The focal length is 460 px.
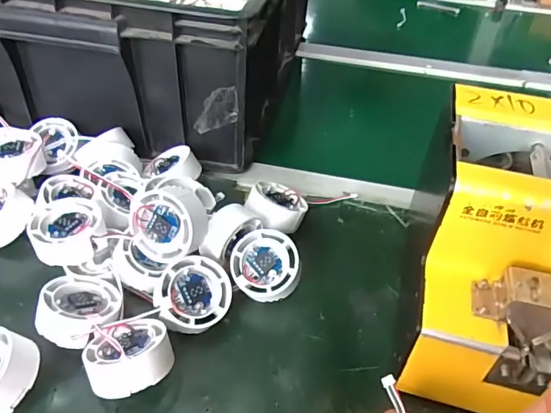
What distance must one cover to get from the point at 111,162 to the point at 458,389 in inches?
13.24

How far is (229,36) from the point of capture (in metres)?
0.390

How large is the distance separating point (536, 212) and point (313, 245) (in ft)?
0.648

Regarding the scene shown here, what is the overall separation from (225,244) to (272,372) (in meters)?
0.104

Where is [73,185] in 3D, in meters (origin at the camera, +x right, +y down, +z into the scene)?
(-0.185, -0.019, 0.422)

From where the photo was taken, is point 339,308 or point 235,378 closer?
point 235,378

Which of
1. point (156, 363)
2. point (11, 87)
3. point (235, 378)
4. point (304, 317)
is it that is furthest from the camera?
point (11, 87)

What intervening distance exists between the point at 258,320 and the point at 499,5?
34.79 inches

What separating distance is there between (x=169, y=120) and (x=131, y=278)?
0.590 feet

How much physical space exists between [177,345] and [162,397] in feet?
0.128

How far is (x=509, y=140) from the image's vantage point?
1.057ft

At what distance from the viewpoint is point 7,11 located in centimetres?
40.2

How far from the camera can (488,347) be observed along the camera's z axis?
261mm

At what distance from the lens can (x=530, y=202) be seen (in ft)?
0.834

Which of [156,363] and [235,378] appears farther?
[235,378]

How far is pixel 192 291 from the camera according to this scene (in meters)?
0.341

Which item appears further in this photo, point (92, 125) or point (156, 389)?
point (92, 125)

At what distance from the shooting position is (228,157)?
48.4 cm

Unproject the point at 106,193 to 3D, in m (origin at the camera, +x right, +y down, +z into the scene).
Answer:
(-0.148, -0.011, 0.402)

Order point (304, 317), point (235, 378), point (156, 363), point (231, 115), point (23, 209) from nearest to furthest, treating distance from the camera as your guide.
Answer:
point (156, 363) → point (235, 378) → point (304, 317) → point (23, 209) → point (231, 115)

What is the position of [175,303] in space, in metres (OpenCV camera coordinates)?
(-0.072, 0.071, 0.333)

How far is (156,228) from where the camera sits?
0.341 metres

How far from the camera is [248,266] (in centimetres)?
36.6
